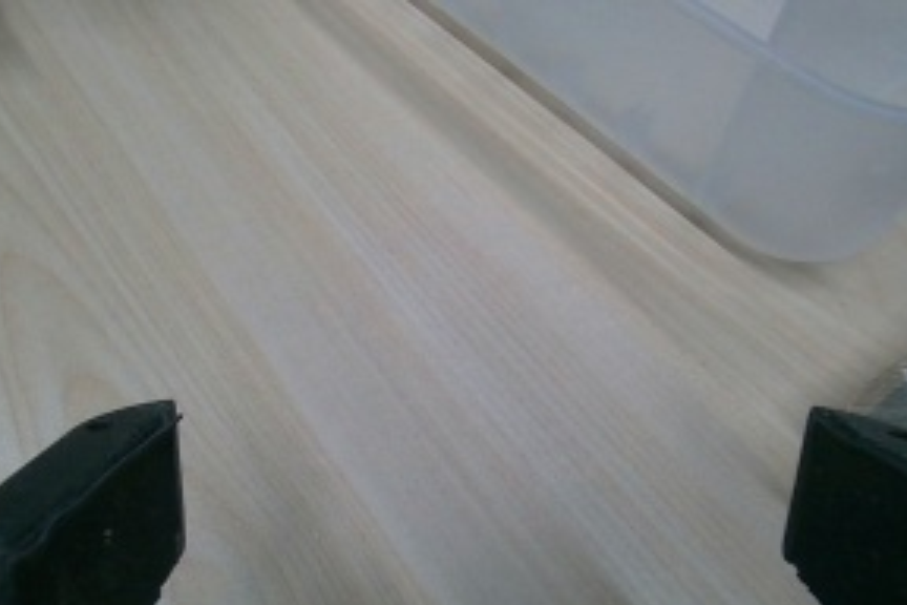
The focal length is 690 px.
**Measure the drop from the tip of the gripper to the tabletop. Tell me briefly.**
The tool tip's height over the tabletop is 0.028 m.

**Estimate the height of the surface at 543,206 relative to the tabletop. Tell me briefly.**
The surface at 543,206 is 0.000 m above the tabletop.

